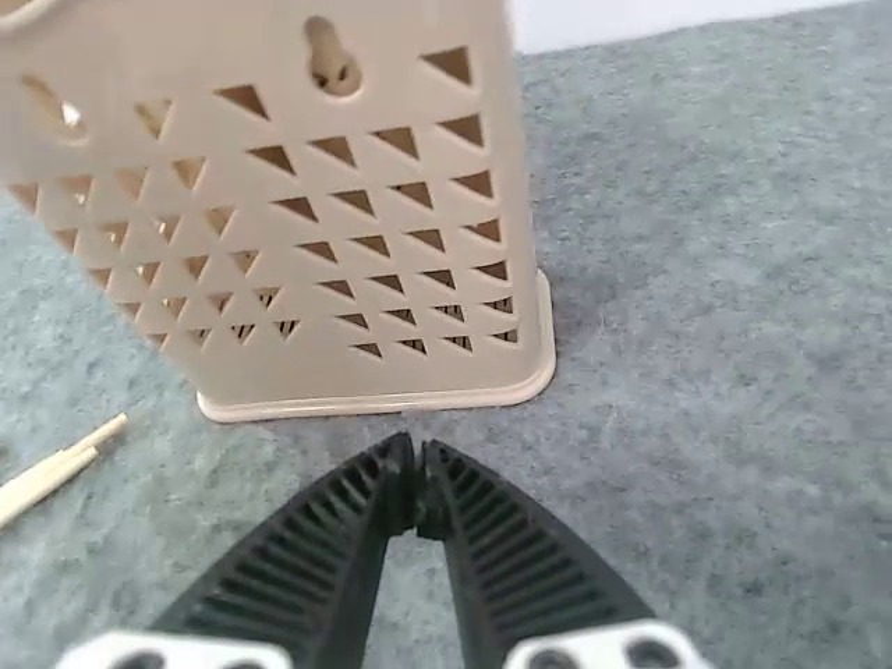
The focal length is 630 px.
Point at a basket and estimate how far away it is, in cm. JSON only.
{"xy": [350, 209], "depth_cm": 16.4}
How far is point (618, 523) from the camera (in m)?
0.19
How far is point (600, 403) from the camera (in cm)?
22.0
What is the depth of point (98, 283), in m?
0.19
